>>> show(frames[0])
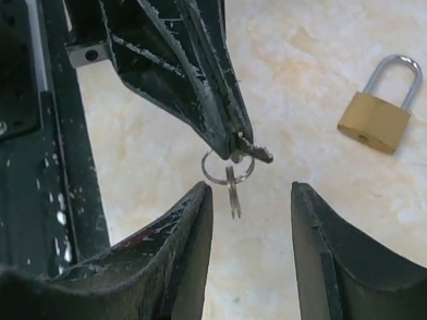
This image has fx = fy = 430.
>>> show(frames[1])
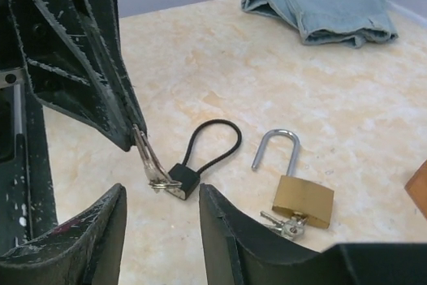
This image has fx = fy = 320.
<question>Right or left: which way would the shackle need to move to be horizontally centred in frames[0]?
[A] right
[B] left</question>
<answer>B</answer>
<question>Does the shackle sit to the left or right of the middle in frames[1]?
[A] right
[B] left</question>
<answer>A</answer>
